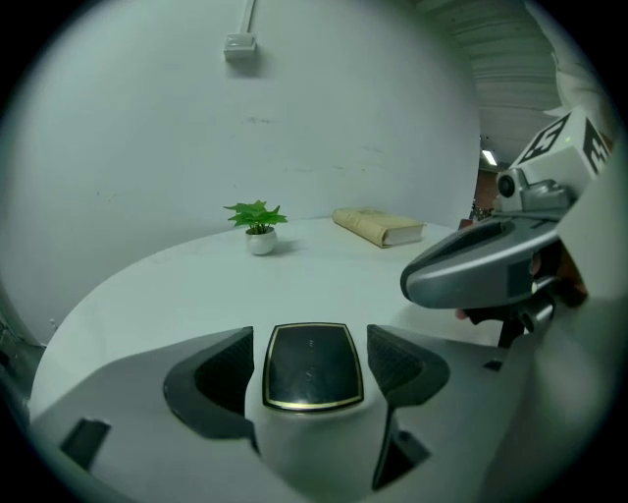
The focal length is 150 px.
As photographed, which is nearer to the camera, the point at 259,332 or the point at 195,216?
the point at 259,332

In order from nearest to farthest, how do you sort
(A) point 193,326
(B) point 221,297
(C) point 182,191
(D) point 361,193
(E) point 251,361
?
(E) point 251,361
(A) point 193,326
(B) point 221,297
(C) point 182,191
(D) point 361,193

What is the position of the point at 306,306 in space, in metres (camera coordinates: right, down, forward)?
(-0.009, 0.064, 0.173)

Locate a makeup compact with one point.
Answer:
(312, 366)

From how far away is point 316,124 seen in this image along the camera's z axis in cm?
38.8

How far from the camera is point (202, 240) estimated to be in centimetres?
35.2

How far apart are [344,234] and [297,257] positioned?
16.8 cm

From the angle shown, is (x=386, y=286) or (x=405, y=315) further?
(x=386, y=286)

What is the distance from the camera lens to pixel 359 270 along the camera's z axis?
236mm

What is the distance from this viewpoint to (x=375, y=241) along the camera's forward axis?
311 millimetres

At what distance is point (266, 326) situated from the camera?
0.145 m

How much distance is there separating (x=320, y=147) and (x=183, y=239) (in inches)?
21.18

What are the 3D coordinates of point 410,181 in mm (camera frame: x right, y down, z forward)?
(481, -360, 621)

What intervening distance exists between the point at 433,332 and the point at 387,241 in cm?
20.8

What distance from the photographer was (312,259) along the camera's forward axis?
268 mm

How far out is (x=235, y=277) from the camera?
220 mm

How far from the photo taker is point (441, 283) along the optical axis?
2.68 inches

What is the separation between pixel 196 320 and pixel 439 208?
1260 mm
